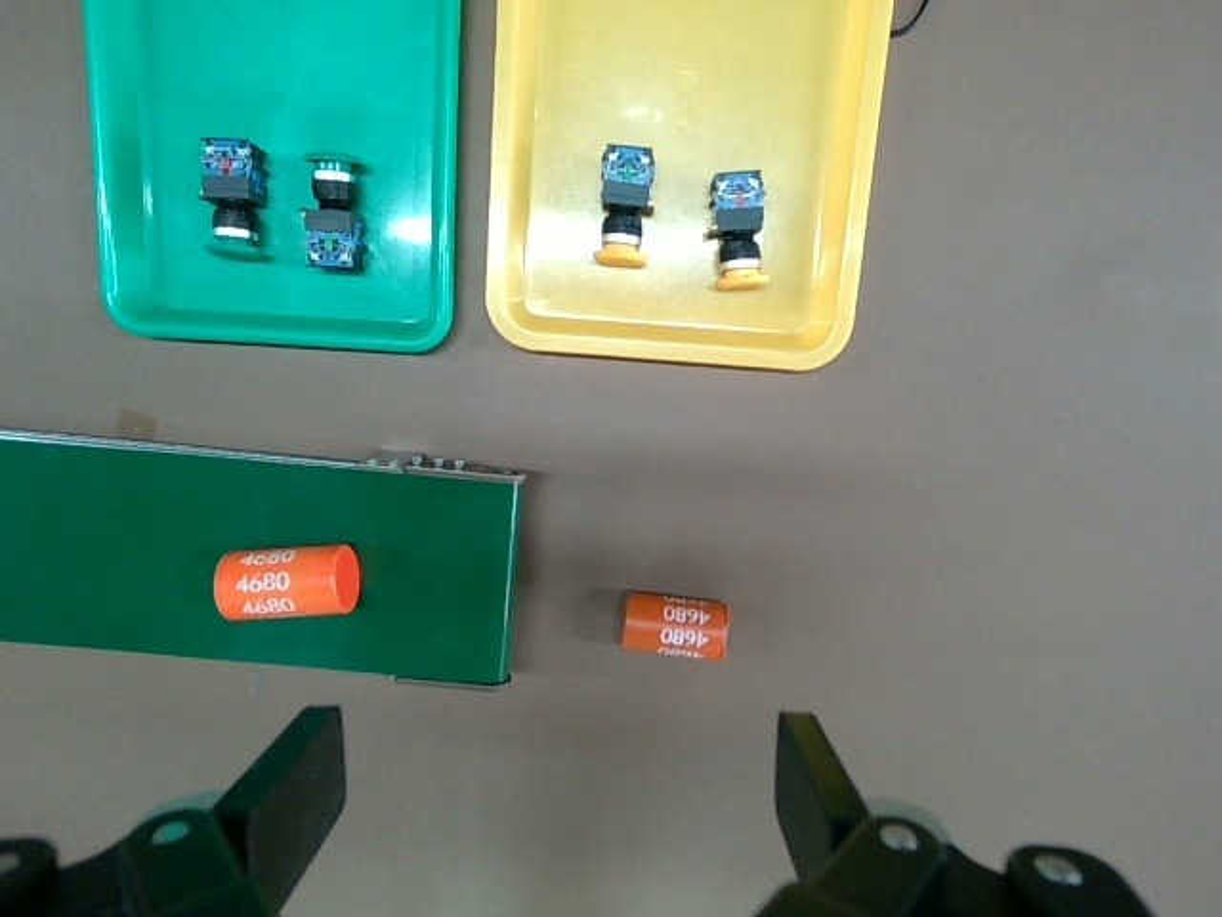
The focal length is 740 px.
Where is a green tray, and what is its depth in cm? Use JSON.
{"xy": [298, 77], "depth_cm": 52.5}
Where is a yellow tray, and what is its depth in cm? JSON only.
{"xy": [722, 85], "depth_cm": 52.6}
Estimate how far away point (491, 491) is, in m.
0.513
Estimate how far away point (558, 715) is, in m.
0.611
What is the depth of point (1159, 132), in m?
0.534
